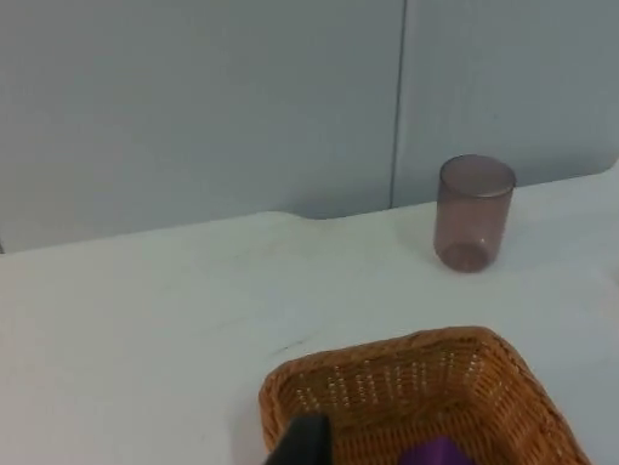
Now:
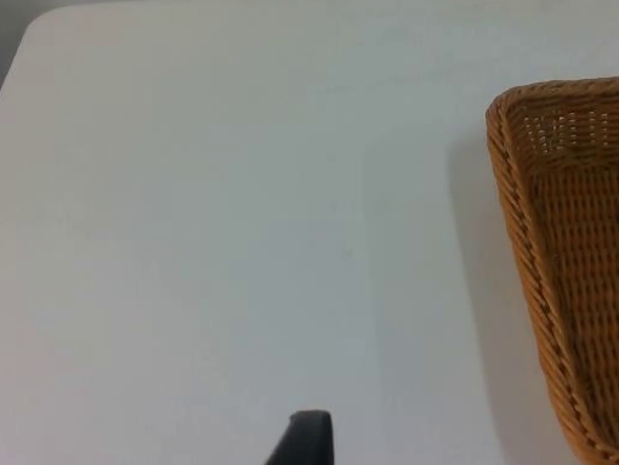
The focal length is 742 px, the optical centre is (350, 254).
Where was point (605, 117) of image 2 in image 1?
[370, 378]
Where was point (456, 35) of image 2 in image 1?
[227, 285]
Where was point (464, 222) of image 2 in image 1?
out of view
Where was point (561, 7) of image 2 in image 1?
[322, 247]
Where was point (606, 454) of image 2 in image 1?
out of view
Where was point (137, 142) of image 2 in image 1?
out of view
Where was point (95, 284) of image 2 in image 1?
out of view
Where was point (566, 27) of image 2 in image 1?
[328, 267]
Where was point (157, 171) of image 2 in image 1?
out of view
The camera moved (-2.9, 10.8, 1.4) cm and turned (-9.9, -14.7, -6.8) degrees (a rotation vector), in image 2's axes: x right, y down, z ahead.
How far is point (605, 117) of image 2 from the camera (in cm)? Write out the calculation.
In image 1: (370, 378)
Lens distortion: small
Corrected for the turn = (370, 378) rotated by (9.9, 14.7, 6.8) degrees = (557, 264)
Parallax in y = 264 - 117 = 147 px
Pixels from centre = 264 - 254 = 10 px
Depth = (focal length * move down - pixels from centre * move ahead) / parallax = (742 * 10.8 - 10 * 1.4) / 147 = (8013.6 - 14) / 147 = 7999.6 / 147 = 54.4 cm
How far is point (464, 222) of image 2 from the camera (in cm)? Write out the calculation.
In image 1: out of view, so can't triangulate
Estimated depth ≈ 54.4 cm
